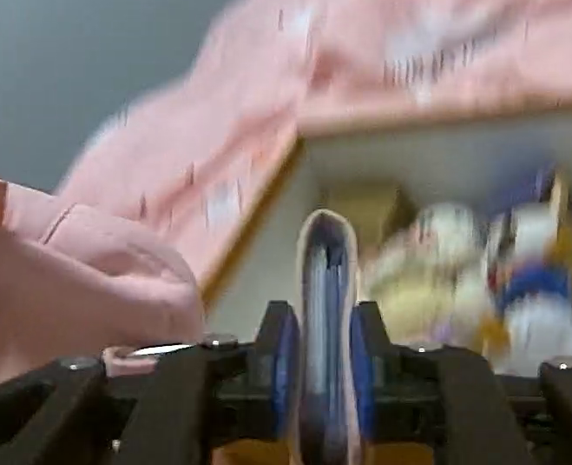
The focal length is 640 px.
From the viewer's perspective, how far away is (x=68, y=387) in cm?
8.6

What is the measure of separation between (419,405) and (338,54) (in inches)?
25.14

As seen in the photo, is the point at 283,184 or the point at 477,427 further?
the point at 283,184

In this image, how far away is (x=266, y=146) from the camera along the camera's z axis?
69.9 centimetres

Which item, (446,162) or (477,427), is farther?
(446,162)

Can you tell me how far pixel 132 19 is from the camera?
6.020 ft

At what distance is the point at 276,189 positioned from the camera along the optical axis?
439 mm

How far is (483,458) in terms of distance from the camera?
0.07 m

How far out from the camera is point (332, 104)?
2.282 feet

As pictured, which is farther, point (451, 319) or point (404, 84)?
point (404, 84)

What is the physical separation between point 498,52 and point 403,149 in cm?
25.2

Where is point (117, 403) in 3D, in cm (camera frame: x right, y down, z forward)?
(-2.3, 2.4, 8.6)

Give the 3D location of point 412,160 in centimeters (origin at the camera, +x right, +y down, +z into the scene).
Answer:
(8.6, -4.9, 43.9)

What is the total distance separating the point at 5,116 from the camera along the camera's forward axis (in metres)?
1.54

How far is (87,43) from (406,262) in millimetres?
1571

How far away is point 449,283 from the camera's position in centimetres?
37.6

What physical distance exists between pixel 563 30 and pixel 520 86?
83mm
